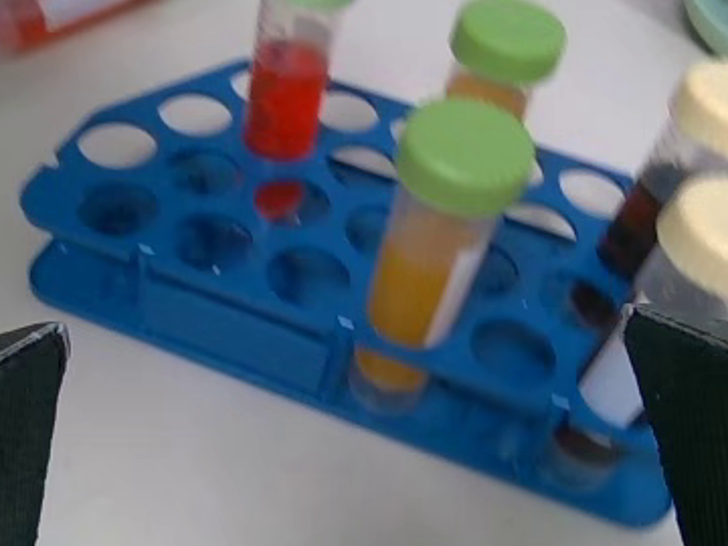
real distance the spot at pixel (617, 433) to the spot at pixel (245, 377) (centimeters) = 12.1
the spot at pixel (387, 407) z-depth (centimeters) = 27.5
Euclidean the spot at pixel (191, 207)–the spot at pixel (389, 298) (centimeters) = 8.0
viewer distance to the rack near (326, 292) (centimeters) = 26.7
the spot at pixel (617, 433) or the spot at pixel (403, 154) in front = spot at pixel (403, 154)
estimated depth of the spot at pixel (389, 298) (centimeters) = 24.2
